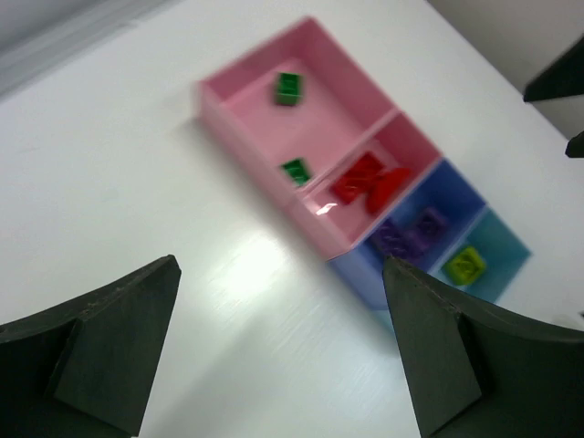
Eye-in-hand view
How wide is the green lego at (465,266), so I know how far to open the claw (inches)? -> 1.8 in.
please estimate depth for the red lego at (388,182)
I need it in inches. -> 16.7 in.
